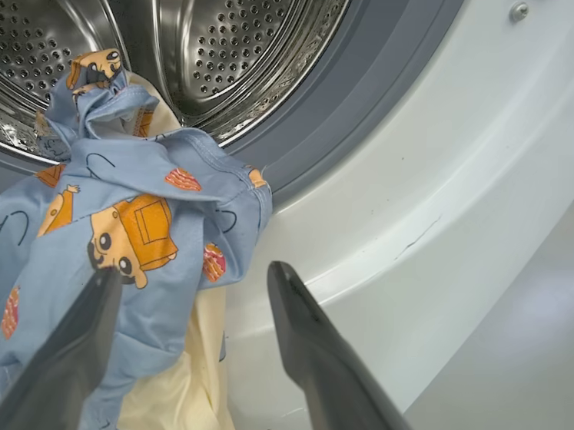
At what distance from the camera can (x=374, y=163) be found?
0.225 metres

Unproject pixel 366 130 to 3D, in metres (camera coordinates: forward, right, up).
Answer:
(0.218, 0.042, 0.046)

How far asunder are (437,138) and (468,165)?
0.078 ft

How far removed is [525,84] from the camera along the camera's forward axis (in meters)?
0.211

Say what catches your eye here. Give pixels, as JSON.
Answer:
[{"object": "light-blue garment", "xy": [113, 247]}, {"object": "steel drum", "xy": [21, 24]}]

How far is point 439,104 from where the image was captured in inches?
8.46

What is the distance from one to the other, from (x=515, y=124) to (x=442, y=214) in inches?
2.34

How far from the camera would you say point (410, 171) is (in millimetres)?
231

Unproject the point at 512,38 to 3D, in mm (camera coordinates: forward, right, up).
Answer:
(202, 107, 85)

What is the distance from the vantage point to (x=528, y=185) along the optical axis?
0.798ft

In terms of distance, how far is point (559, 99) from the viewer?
0.715ft

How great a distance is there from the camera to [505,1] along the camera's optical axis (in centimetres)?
18.7

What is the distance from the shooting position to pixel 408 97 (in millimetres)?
211

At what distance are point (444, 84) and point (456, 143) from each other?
0.035 m

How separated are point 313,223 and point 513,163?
11.4cm
